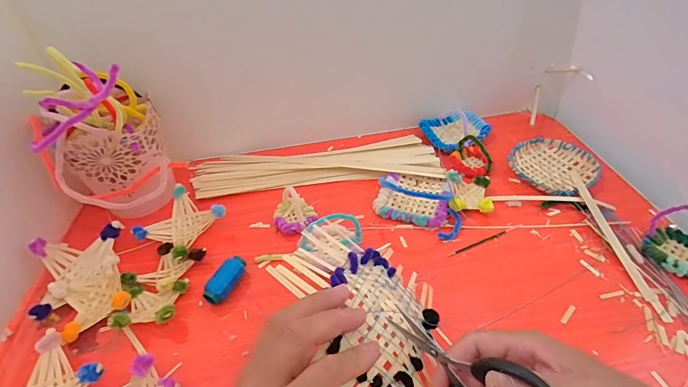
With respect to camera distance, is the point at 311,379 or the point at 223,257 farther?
the point at 223,257

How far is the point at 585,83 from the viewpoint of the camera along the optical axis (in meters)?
0.597

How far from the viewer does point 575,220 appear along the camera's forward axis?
1.584 feet

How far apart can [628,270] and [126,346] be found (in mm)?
531

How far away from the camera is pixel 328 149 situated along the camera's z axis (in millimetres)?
603

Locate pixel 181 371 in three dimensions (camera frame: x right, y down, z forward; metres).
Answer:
(-0.155, 0.171, 0.365)

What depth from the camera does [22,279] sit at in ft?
1.462

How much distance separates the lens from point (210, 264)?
451 mm

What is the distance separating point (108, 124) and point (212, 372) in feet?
0.993

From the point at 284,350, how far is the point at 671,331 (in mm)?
375

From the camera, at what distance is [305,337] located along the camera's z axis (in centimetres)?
23.3

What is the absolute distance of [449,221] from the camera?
1.555ft

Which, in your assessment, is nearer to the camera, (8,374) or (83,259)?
(8,374)

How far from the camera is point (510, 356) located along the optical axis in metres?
0.260

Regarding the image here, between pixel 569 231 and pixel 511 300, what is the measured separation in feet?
0.421

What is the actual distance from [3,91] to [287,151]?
35.1 cm

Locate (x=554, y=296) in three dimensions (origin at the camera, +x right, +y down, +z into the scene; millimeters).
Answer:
(220, 107, 399)

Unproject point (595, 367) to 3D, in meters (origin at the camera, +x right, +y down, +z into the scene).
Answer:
(0.155, 0.107, 0.235)

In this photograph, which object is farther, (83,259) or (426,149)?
(426,149)

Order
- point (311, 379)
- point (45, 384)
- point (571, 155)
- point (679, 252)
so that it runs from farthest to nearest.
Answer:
point (571, 155) → point (679, 252) → point (45, 384) → point (311, 379)

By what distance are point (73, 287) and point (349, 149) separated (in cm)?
39.1

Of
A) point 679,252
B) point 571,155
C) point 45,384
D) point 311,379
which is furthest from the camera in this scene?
point 571,155

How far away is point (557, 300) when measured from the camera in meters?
0.395
